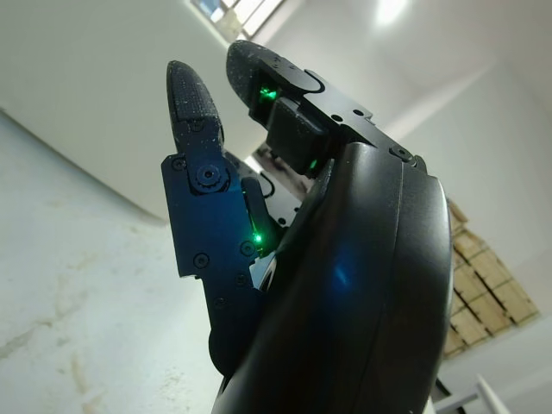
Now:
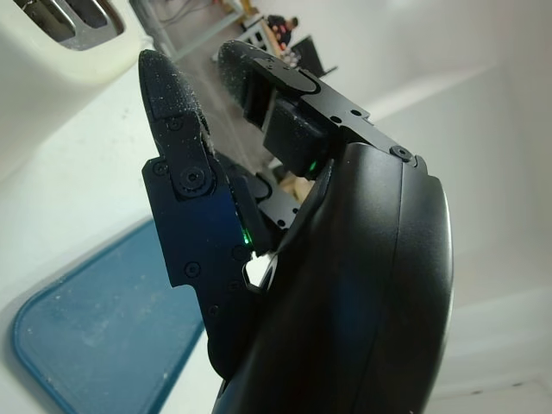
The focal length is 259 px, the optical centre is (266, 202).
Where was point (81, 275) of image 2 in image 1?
hidden
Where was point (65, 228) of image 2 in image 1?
hidden
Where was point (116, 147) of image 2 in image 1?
hidden
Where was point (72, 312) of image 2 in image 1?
hidden
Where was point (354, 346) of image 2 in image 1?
on the gripper
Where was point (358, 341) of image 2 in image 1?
on the gripper
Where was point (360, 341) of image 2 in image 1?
on the gripper
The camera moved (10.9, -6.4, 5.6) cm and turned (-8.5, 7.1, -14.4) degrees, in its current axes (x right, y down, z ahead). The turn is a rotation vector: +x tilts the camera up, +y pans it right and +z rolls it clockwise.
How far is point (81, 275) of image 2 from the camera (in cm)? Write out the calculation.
Same point in image 1: hidden, so can't triangulate
Estimated depth ≈ 25.8 cm
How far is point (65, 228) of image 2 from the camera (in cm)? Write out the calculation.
Same point in image 1: hidden, so can't triangulate
Estimated depth ≈ 26.3 cm
